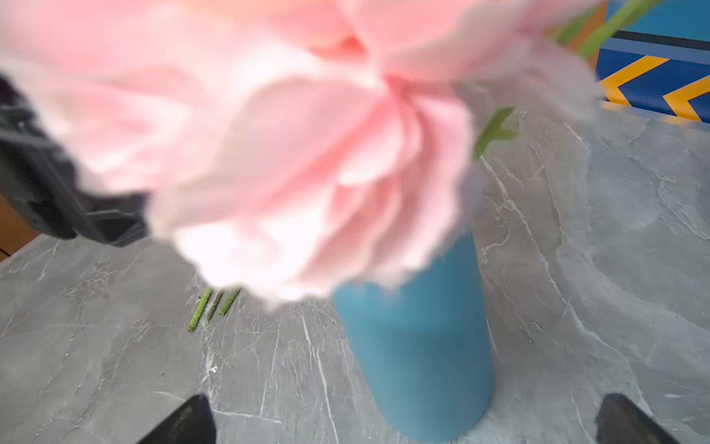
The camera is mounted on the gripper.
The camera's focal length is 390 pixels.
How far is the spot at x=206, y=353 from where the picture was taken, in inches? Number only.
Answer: 17
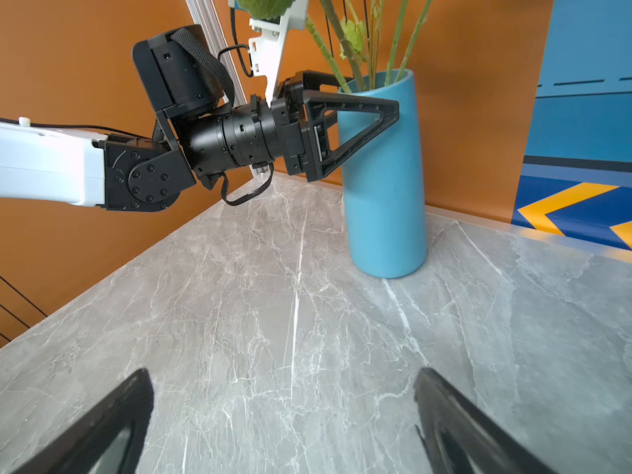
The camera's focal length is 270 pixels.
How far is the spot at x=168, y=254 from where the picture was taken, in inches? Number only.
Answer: 21
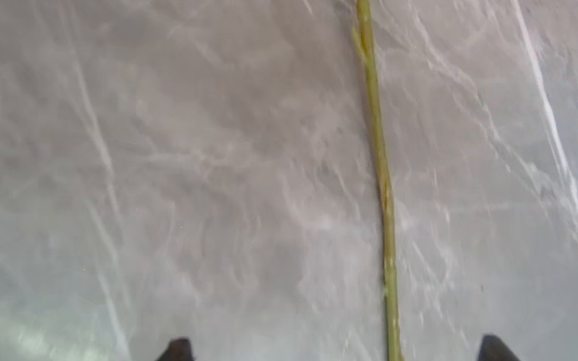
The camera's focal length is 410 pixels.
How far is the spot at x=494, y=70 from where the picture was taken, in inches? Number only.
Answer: 7
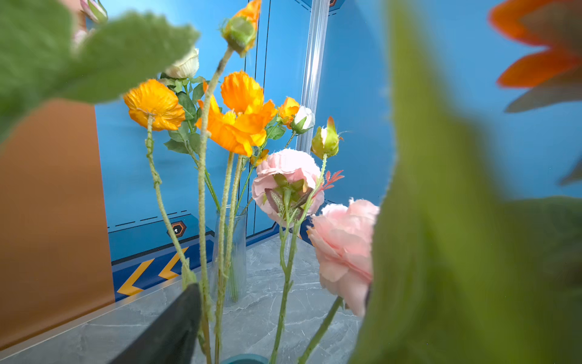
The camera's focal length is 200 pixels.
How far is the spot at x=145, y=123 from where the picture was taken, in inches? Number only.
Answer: 10
